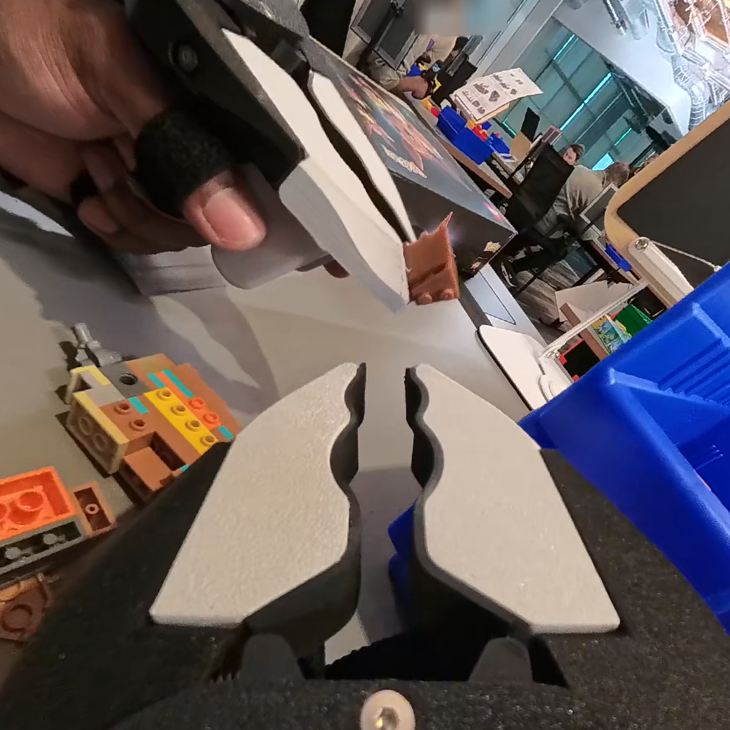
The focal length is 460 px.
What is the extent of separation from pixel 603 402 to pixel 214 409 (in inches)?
5.34

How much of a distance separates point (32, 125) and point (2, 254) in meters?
0.054

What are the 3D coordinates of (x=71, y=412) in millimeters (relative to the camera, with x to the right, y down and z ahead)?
(-97, 17, 158)

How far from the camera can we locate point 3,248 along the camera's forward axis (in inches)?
7.80

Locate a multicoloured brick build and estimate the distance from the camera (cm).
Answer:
[147,421], 15.9 cm

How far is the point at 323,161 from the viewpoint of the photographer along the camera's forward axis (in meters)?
0.145

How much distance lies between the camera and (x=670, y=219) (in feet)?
1.558

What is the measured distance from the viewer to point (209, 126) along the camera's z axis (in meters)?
0.145

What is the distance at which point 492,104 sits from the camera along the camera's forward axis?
276.7cm

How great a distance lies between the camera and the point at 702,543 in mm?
107

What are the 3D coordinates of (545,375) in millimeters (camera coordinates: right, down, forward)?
(204, 15, 506)

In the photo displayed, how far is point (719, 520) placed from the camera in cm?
10.6

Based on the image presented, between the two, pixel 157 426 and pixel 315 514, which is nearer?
pixel 315 514

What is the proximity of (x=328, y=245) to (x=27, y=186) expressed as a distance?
159 mm

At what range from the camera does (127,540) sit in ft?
0.242

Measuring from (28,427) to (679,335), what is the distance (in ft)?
0.669
